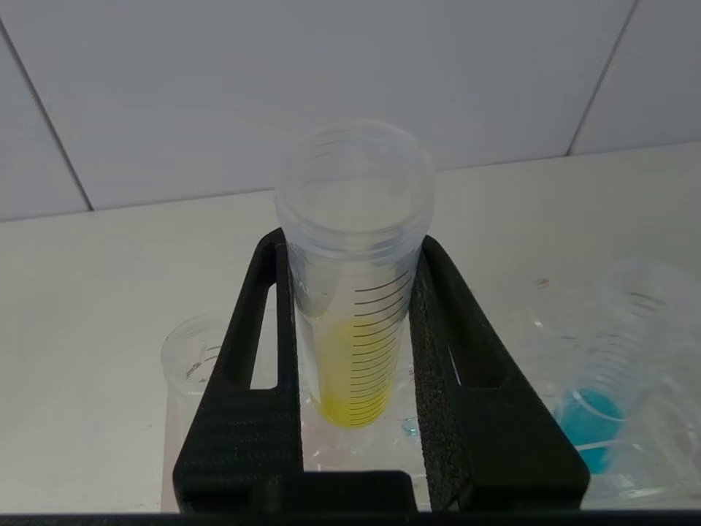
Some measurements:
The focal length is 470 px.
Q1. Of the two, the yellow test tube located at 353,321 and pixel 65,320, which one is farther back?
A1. Pixel 65,320

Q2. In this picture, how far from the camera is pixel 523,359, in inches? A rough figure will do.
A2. 12 inches

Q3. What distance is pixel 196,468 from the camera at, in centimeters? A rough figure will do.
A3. 7 centimeters

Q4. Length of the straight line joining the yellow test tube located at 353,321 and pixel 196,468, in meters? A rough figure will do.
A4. 0.06 meters

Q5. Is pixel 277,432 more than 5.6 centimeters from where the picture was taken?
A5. Yes

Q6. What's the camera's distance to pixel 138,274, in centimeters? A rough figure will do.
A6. 33 centimeters

